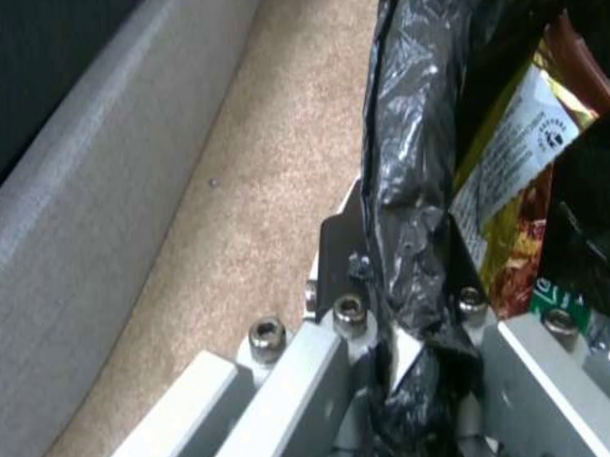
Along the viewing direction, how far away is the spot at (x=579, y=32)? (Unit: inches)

About 6.0 in from the camera.

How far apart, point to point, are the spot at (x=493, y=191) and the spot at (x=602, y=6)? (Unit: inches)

That's roughly 2.8 in.

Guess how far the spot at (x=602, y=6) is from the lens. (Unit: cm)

Maybe 14.7 cm.

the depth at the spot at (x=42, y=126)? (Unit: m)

0.379 m or so.

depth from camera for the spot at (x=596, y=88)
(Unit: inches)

5.8 in, roughly.

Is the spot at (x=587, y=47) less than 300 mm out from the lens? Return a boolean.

True

